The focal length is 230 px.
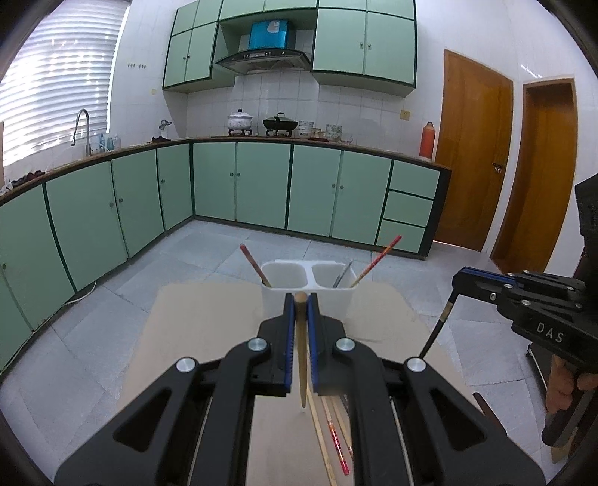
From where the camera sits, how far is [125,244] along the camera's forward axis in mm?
1230

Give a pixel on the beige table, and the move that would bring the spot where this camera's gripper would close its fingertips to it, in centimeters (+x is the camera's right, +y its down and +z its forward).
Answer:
(202, 329), offset (-17.9, 11.9, 24.2)

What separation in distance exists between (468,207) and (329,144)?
161.6 centimetres

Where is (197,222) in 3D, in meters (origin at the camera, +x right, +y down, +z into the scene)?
(-0.987, -0.219, 2.041)

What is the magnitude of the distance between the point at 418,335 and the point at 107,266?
164.8cm

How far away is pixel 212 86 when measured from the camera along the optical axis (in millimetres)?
1886

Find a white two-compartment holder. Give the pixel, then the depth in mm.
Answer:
[336,295], 339 mm

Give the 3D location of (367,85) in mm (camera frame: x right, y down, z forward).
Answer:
(571, -1350, 1543)

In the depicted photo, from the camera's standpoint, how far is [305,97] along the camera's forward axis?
1.859 metres

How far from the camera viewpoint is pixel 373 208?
5.401 ft

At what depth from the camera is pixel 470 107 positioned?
4.755 feet

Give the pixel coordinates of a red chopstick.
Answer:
(252, 264)

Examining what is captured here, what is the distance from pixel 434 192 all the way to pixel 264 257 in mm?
1338

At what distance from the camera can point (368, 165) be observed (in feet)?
4.956

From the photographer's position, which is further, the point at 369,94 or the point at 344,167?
the point at 369,94

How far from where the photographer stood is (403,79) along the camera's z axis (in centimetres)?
123.2

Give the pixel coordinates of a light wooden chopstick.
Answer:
(302, 359)

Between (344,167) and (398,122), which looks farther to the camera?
(398,122)

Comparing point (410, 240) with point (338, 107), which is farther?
point (338, 107)

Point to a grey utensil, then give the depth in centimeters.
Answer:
(341, 275), 38.6 centimeters

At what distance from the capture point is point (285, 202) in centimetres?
179.9

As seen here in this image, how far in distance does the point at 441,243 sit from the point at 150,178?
2.765 metres
